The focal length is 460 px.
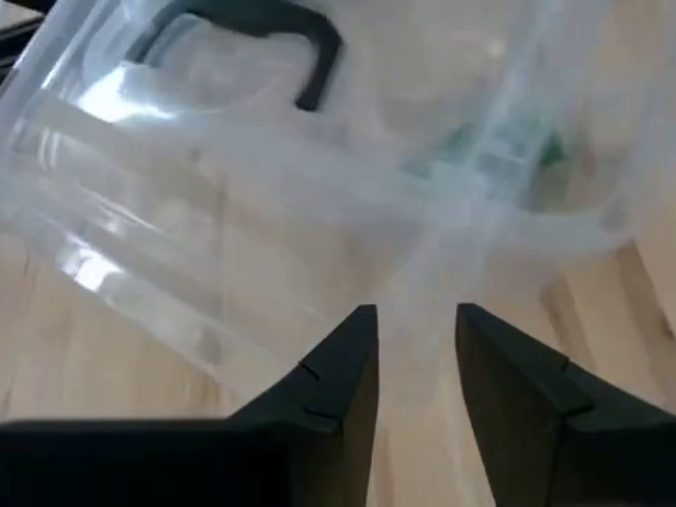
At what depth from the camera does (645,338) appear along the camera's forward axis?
0.241m

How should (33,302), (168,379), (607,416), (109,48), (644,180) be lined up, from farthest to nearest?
(109,48), (33,302), (168,379), (644,180), (607,416)

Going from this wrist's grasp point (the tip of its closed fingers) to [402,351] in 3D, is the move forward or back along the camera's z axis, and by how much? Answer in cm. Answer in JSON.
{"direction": "forward", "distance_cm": 17.0}

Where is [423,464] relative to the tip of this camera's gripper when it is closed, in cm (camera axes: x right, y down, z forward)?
(2.9, 9.8, 14.2)

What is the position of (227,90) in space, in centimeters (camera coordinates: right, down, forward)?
(-9.8, -14.6, 41.8)

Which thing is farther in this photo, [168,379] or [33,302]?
[33,302]

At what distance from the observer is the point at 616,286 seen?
10.08 inches

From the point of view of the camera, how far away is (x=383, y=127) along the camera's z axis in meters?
0.351

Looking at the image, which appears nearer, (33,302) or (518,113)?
(518,113)

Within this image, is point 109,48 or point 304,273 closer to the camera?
point 304,273

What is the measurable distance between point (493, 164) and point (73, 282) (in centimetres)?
33.8

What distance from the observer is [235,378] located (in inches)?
11.96

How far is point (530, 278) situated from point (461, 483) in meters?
0.125

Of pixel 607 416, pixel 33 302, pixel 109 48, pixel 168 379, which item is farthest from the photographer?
pixel 109 48

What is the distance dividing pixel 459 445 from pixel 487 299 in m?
0.086

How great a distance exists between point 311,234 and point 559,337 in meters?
0.176

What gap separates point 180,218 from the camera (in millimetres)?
375

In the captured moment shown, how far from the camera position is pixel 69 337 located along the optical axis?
35.9 cm

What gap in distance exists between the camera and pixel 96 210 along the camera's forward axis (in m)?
0.408

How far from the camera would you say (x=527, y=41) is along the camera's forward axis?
1.128 ft

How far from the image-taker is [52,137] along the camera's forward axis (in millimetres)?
456

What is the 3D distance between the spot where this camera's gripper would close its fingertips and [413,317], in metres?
0.180

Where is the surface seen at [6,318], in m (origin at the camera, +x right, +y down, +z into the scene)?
(-0.267, 0.053, 0.386)

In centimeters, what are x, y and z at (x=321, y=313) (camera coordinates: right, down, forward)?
(-1.0, 3.9, 30.4)

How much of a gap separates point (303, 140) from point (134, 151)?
0.164 meters

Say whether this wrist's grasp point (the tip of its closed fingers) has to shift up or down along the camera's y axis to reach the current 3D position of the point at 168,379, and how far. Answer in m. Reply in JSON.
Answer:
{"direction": "down", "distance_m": 0.067}

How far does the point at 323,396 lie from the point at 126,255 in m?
0.354
